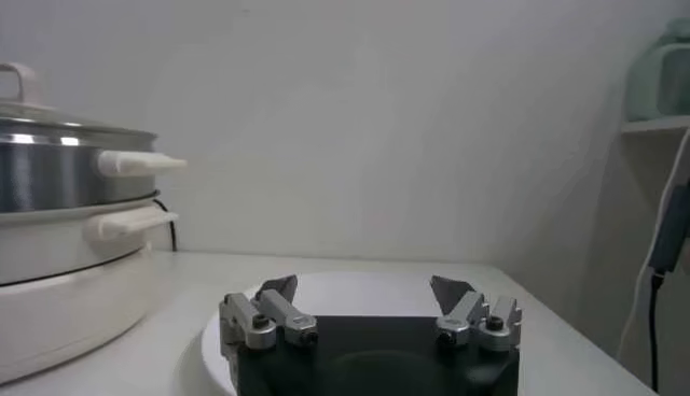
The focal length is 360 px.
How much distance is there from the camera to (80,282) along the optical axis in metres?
0.320

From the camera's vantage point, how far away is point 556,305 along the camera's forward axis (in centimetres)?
71.5

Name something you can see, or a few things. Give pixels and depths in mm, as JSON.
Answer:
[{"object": "steamer", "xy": [54, 258], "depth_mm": 302}, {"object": "plate", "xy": [361, 282], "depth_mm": 513}]

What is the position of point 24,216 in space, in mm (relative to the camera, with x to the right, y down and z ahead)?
(-254, 11, 278)

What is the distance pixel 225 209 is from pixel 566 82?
678 millimetres

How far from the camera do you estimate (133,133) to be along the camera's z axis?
36.1 cm

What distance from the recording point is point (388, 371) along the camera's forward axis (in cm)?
12.1

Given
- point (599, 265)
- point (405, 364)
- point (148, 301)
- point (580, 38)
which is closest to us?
point (405, 364)

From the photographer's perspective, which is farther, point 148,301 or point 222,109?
point 222,109

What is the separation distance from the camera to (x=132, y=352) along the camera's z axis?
0.349 m

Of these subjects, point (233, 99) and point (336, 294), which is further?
point (233, 99)

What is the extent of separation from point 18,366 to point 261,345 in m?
0.293

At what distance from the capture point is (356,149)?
66.8 centimetres

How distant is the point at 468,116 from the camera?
0.657m

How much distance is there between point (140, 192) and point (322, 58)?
40.5 centimetres

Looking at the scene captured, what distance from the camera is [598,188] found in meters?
0.677

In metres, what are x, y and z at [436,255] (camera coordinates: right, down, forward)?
(0.170, 0.104, 0.698)

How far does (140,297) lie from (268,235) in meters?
0.316
